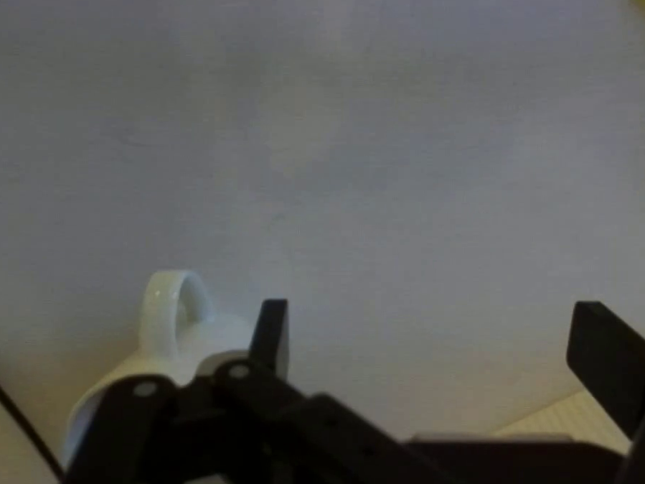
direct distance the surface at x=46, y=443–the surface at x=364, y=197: 28.0cm.
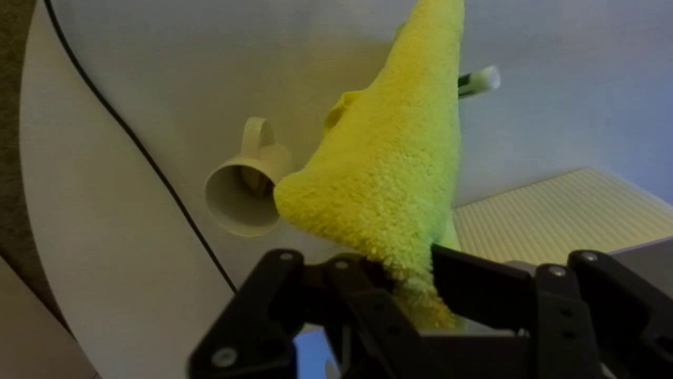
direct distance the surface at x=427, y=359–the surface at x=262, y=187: 39.1cm.
